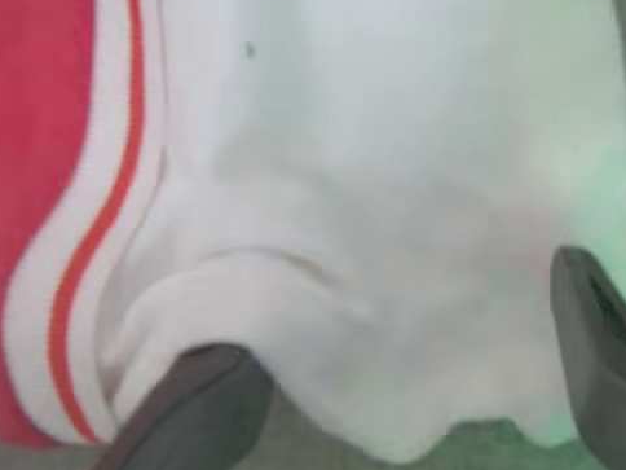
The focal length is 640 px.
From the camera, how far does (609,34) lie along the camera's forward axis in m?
0.095

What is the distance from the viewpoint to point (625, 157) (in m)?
0.094

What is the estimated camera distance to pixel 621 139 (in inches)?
3.72

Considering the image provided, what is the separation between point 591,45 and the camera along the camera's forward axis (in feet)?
0.302
